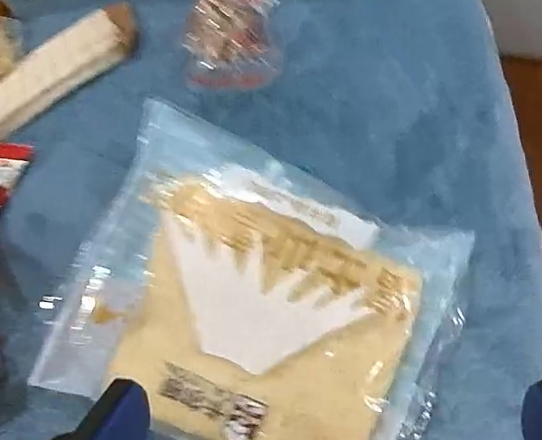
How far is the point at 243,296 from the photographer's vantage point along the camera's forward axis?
6.64 inches

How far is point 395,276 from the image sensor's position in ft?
0.560

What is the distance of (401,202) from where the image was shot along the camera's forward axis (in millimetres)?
217

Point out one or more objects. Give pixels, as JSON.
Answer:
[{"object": "large flat clear bag", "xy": [271, 320]}]

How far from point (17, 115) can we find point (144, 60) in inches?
3.45

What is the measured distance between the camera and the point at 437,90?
243mm

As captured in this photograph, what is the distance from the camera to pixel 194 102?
0.264 metres

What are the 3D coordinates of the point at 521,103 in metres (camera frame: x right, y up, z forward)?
(0.575, 0.282, 1.011)

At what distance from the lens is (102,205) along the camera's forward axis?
0.802 ft

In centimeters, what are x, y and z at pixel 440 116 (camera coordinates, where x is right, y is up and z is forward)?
(8.5, 5.4, 23.5)

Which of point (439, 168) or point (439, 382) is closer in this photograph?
point (439, 382)

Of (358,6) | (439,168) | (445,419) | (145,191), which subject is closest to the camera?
(445,419)

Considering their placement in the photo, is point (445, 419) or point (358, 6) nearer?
point (445, 419)

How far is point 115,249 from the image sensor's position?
0.187 metres

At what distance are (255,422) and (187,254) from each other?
64 mm

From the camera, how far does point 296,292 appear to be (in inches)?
6.59

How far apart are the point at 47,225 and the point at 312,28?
18.8 centimetres

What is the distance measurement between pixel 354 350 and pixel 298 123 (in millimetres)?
126
